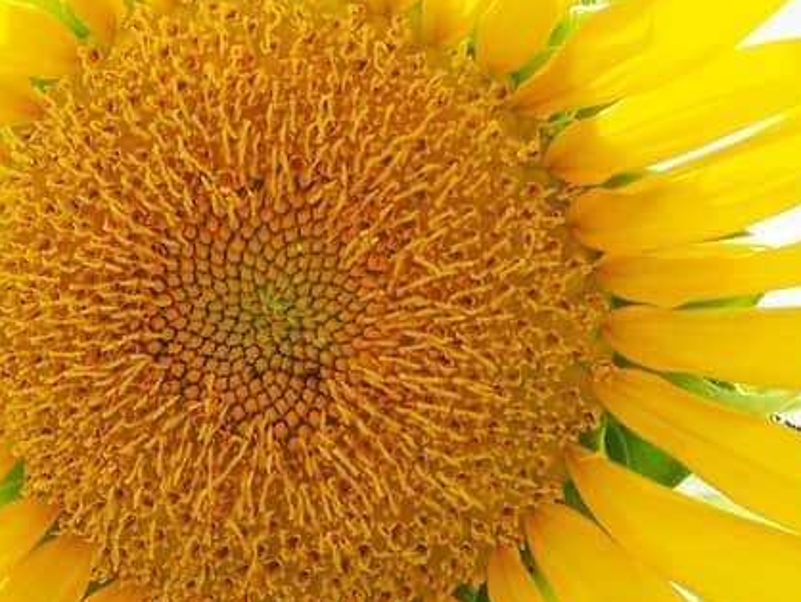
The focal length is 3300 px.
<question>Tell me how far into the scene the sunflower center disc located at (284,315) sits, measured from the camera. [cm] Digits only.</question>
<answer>60.0</answer>
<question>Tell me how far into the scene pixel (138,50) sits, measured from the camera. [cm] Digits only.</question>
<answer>58.8</answer>
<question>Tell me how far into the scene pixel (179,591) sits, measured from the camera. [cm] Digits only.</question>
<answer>59.2</answer>
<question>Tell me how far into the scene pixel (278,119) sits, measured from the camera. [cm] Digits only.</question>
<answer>58.8</answer>
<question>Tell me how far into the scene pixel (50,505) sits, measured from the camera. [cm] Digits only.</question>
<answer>59.8</answer>
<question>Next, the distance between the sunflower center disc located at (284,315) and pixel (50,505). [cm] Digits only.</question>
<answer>5.5</answer>
